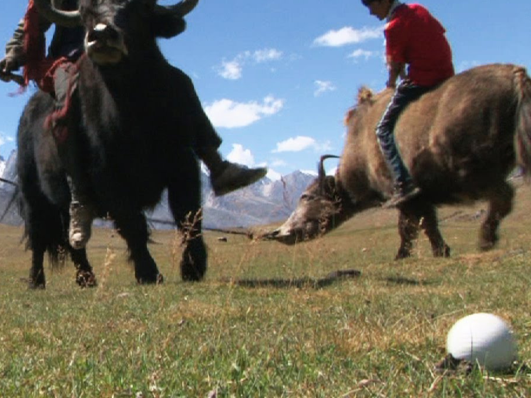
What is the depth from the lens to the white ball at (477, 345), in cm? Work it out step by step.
Edge pixels: (445, 344), (517, 344)
Physical span across the line of sight ≈ 21.3 cm
Apparent span = 517 - 445 = 72 px
Focal length ≈ 860 px
Depth = focal length × physical span / apparent span = 860 × 21.3 / 72 = 254.4 cm
